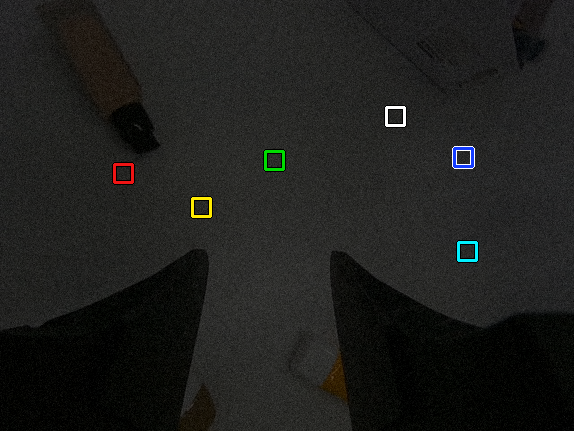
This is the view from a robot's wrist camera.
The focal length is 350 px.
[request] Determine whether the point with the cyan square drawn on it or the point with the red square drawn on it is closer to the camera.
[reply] the point with the red square drawn on it
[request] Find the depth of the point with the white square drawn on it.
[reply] 32.6 cm
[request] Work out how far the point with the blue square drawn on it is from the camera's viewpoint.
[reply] 35.5 cm
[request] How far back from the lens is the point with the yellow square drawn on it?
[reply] 26.5 cm
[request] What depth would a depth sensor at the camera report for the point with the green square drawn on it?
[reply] 28.6 cm
